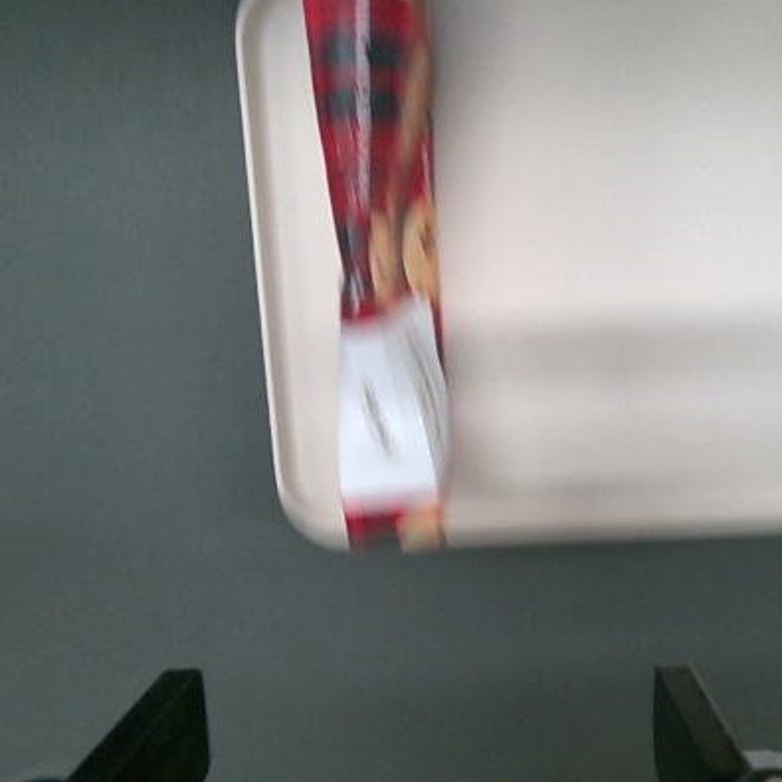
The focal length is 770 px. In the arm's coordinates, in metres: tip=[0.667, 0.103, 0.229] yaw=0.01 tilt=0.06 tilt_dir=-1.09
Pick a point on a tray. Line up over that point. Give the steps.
Tray: pixel (735, 234)
Where the gripper would land: (438, 460)
Gap right in the image: about 0.139 m
Gap up in the image: about 0.093 m
Image right, in the arm's axes = (cos(yaw), sin(yaw)) = (cos(0.01), sin(0.01)) = (1.000, 0.010)
Image up, in the arm's axes = (-sin(yaw), cos(yaw)) = (-0.010, 1.000)
Move = gap right * image right + gap up * image up = 0.139 * (1.000, 0.010) + 0.093 * (-0.010, 1.000) = (0.138, 0.094) m
New position = tip + move = (0.667, 0.103) + (0.138, 0.094) = (0.805, 0.197) m
Distance to move = sqrt(0.138^2 + 0.094^2) = 0.167 m
Lined up already (within 0.02 m)? 0.167 >= 0.02, so no
